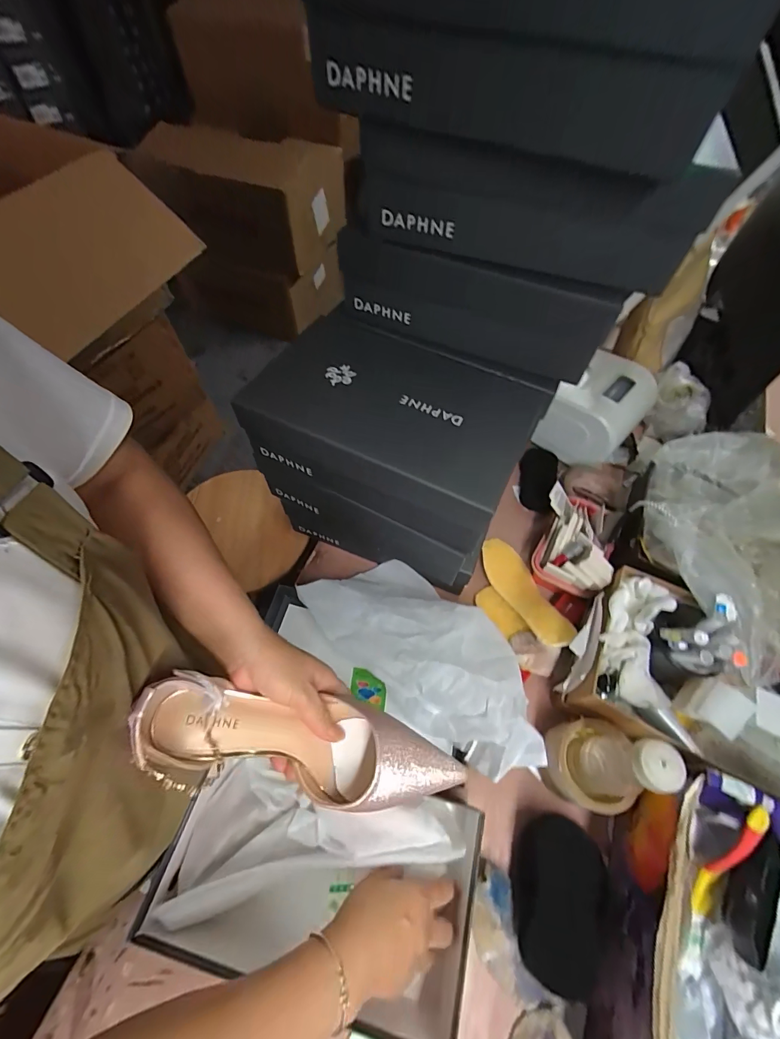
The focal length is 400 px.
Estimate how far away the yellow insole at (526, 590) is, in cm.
59.0
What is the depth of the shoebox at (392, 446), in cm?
47.4
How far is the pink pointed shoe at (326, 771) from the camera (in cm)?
31.5
